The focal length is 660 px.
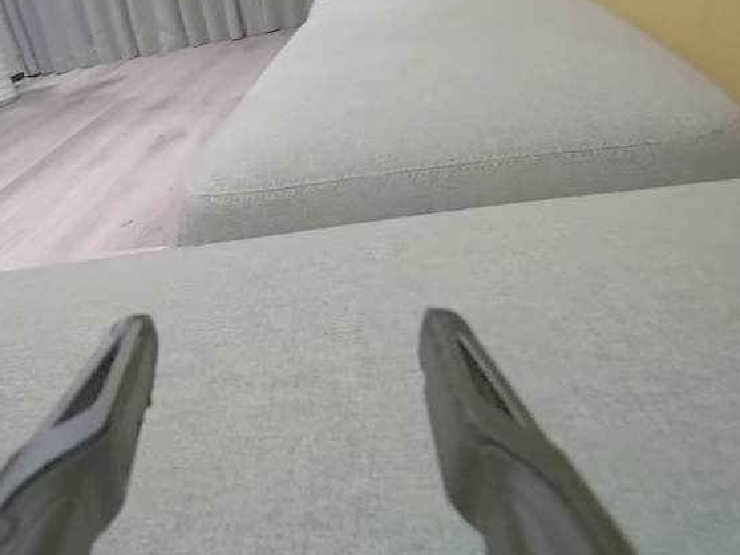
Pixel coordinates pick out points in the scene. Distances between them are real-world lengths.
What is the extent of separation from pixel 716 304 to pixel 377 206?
35.2 cm

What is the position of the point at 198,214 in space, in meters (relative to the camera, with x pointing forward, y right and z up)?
(0.633, -0.170, 0.063)

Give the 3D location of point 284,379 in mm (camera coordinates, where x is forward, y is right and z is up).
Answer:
(272, -36, -43)

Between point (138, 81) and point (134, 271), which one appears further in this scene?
point (138, 81)

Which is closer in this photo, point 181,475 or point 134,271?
point 181,475

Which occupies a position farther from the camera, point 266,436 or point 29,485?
point 266,436

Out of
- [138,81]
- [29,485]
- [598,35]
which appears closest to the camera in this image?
[29,485]

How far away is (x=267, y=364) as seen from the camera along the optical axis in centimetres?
28.2

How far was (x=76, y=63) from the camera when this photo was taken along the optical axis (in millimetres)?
3687

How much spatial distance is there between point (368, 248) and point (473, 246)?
0.059m

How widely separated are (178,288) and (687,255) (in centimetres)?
26.2

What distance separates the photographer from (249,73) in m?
2.705

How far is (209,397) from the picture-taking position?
26.8 centimetres

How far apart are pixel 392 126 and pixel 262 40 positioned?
9.863 ft

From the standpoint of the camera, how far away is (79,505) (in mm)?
72

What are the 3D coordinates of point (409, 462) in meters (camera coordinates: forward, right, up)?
(0.226, 0.013, -0.063)

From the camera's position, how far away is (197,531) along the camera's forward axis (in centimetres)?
20.9

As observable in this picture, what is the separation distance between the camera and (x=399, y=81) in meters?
0.735

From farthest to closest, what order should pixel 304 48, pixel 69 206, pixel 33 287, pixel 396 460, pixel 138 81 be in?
pixel 138 81
pixel 69 206
pixel 304 48
pixel 33 287
pixel 396 460

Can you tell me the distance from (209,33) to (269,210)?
11.061ft

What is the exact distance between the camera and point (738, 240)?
1.113 ft

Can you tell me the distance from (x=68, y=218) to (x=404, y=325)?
4.912ft

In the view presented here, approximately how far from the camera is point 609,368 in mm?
260
